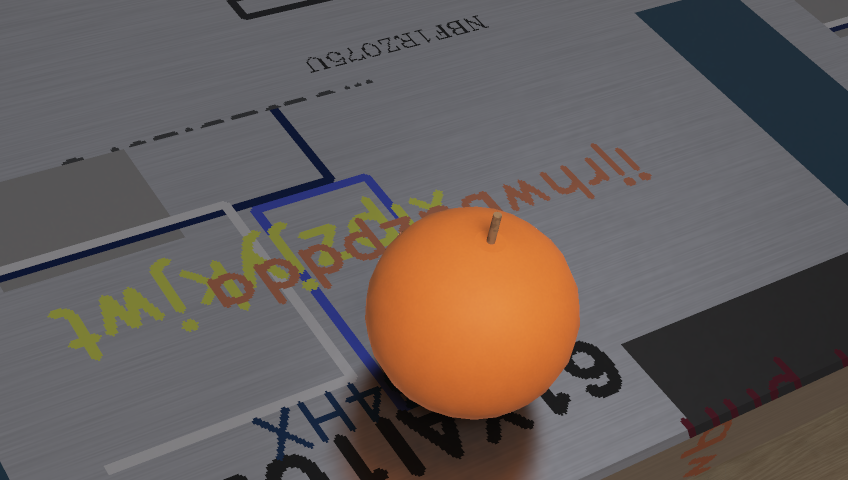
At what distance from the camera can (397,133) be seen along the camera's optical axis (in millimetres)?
533

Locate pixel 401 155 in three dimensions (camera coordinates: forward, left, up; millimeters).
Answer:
(525, 8, 30)

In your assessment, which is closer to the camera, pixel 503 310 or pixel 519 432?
pixel 503 310

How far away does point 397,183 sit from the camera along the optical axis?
0.513m

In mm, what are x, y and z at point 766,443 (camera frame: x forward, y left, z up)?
(1494, -344, -205)

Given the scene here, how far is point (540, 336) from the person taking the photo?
409mm

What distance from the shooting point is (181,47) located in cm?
54.9

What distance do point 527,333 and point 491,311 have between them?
12mm

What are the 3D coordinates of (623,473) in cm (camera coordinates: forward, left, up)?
(44.2, -5.9, -6.9)

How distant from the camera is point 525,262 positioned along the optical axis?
41.2cm

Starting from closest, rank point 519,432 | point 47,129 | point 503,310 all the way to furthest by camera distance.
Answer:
1. point 503,310
2. point 519,432
3. point 47,129

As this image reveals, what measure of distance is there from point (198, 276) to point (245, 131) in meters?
0.074

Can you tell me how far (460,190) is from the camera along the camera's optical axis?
1.692 ft

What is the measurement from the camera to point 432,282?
407 millimetres

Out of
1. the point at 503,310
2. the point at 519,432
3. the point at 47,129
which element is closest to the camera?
the point at 503,310

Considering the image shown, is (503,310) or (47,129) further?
(47,129)

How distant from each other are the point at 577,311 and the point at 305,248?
0.103 m

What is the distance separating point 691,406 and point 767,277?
0.234 ft

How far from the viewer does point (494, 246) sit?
41.3 centimetres

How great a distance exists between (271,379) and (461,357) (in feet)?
0.220

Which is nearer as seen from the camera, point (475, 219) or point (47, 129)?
point (475, 219)

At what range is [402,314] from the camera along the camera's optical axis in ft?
1.344
